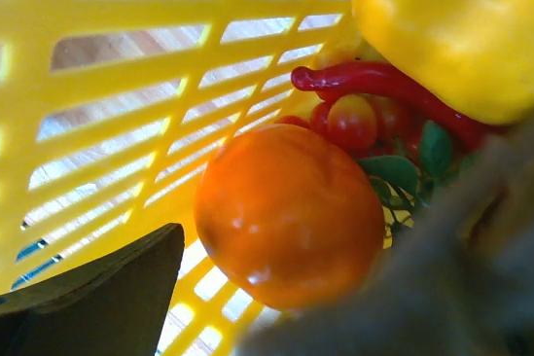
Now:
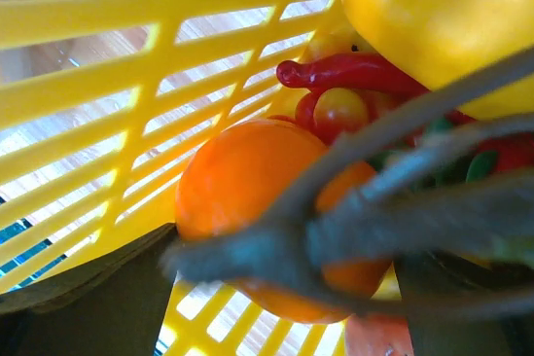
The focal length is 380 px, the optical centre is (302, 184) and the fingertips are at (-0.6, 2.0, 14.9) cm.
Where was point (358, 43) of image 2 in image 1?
[361, 55]
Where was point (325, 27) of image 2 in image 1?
[332, 40]
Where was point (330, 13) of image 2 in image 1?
[337, 27]
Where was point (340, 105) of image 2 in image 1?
[352, 111]
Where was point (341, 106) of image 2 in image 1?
[353, 112]
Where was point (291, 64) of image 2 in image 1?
[304, 70]
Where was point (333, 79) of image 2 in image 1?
[342, 84]
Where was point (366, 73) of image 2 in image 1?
[371, 79]
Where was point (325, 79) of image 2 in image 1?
[335, 83]
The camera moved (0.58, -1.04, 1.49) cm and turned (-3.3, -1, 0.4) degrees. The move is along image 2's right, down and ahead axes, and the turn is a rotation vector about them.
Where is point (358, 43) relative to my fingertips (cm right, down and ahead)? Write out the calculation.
Match in image 1: (361, 55)
Lens distortion: small, but the parallax is too slight for a reliable depth
Depth ~ 15.3 cm
Right of the camera = (x - centre x) * depth / focal length = (358 - 302) * 15.3 / 380 = 2.3 cm
Down from the camera = (y - centre y) * depth / focal length = (43 - 184) * 15.3 / 380 = -5.7 cm
From the fingertips = (right, down, depth) - fingertips = (2.3, -5.7, 15.3) - (-0.6, 2.0, 14.9) = (2.9, -7.7, 0.4) cm
If I closed now, would that point be between the fingertips? no
